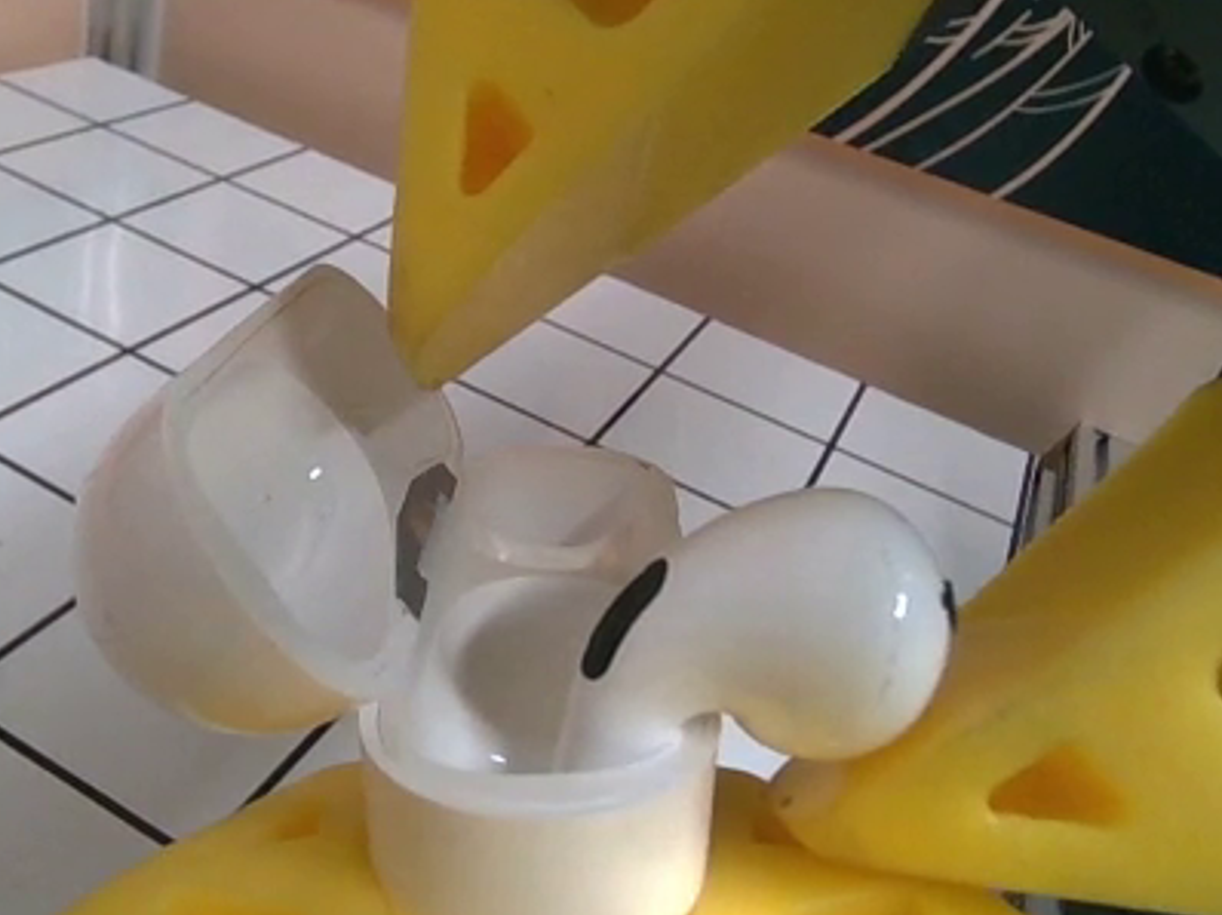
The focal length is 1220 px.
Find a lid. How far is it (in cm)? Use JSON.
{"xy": [231, 557], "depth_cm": 6.3}
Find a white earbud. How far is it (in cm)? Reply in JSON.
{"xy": [784, 618], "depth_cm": 6.4}
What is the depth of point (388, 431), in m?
0.093
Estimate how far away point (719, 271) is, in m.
0.799
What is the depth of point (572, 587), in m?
0.083
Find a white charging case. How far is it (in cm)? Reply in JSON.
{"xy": [486, 848], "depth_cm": 6.4}
